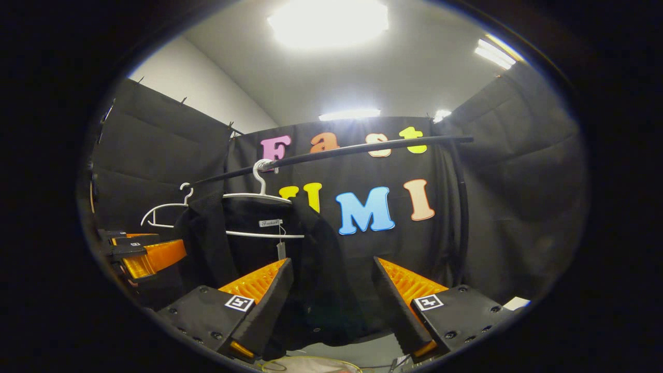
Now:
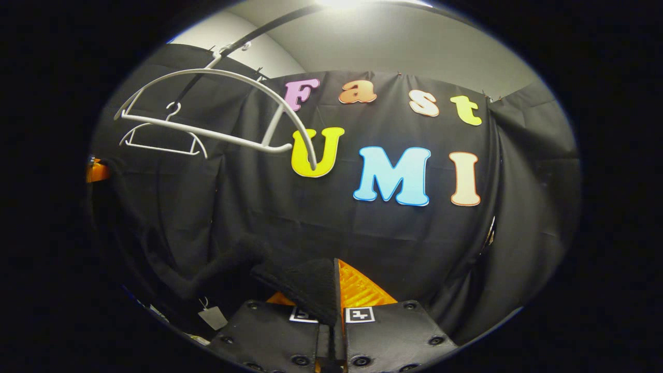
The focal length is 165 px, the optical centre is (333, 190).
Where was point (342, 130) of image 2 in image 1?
[319, 185]
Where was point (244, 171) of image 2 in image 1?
hidden
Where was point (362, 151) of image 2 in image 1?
[338, 198]
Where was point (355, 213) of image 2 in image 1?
[343, 244]
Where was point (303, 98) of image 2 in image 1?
[280, 156]
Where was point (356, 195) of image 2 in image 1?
[341, 231]
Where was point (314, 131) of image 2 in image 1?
[296, 188]
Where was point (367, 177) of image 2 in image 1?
[346, 217]
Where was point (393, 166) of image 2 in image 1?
[363, 205]
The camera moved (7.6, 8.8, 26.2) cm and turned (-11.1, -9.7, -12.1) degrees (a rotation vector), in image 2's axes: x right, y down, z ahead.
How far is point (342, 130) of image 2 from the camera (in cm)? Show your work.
In image 1: (319, 185)
Lens distortion: too large to triangulate
Depth by eye ~ 79.6 cm
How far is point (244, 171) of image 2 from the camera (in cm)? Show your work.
In image 1: hidden, so can't triangulate
Depth by eye ~ 91.1 cm
